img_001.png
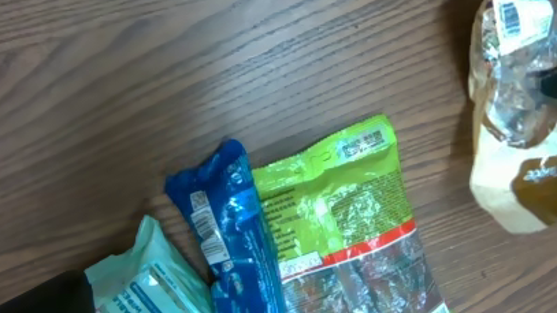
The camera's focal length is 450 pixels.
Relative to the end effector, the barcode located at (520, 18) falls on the right.
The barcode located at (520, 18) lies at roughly 30 cm from the camera.
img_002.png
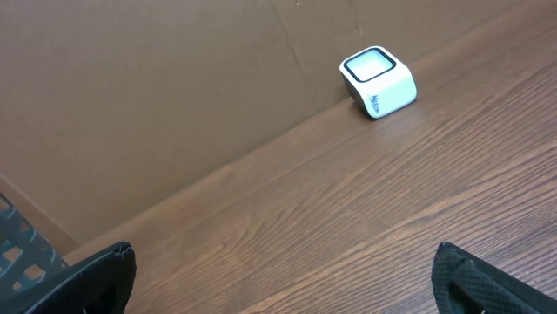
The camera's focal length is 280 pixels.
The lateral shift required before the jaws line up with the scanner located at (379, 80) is 17 cm to the right.
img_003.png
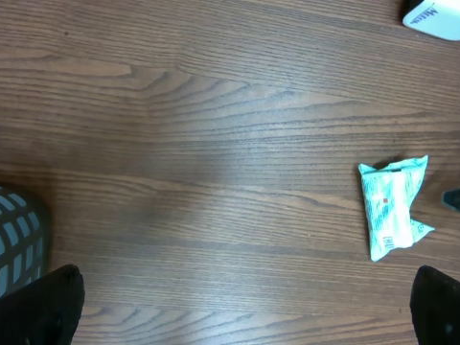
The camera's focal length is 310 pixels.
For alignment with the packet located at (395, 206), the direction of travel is right.
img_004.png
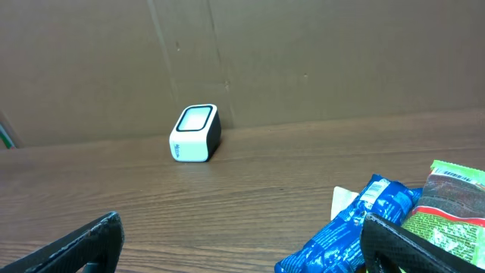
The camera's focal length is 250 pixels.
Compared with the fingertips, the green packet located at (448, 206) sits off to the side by 20 cm to the right.
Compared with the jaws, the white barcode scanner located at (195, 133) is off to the left.
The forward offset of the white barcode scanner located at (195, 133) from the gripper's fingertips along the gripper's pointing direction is 40 cm.
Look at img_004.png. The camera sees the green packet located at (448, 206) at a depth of 23 cm.
